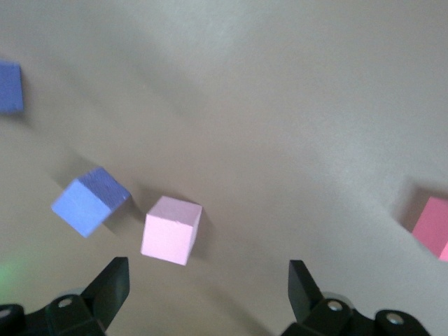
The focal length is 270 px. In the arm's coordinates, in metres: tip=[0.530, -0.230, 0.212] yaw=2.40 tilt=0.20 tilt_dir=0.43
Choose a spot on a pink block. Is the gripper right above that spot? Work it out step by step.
Pink block: at (171, 223)
Where the gripper would land: (231, 173)
Gap right in the image ≈ -0.070 m
Gap up in the image ≈ -0.046 m
Image right, in the arm's axes = (cos(yaw), sin(yaw)) = (cos(2.40), sin(2.40)) = (-0.737, 0.675)
Image up, in the arm's axes = (-sin(yaw), cos(yaw)) = (-0.675, -0.737)
Move = gap right · image right + gap up · image up = -0.070 · (-0.737, 0.675) + (-0.046) · (-0.675, -0.737) = (0.083, -0.013) m
Goal = tip + move = (0.530, -0.230) + (0.083, -0.013) = (0.613, -0.243) m
Distance to move = √(0.083² + (-0.013)²) = 0.084 m
Lined up (within 0.02 m)? 0.084 ≥ 0.02, so no
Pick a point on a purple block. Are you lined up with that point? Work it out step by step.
Purple block: at (11, 99)
Where the gripper would land: (231, 173)
Gap right in the image ≈ -0.286 m
Gap up in the image ≈ 0.105 m
Image right, in the arm's axes = (cos(yaw), sin(yaw)) = (cos(2.40), sin(2.40)) = (-0.737, 0.675)
Image up, in the arm's axes = (-sin(yaw), cos(yaw)) = (-0.675, -0.737)
Move = gap right · image right + gap up · image up = -0.286 · (-0.737, 0.675) + 0.105 · (-0.675, -0.737) = (0.140, -0.270) m
Goal = tip + move = (0.530, -0.230) + (0.140, -0.270) = (0.670, -0.500) m
Distance to move = √(0.140² + (-0.270)²) = 0.304 m
Lined up (within 0.02 m)? 0.304 ≥ 0.02, so no
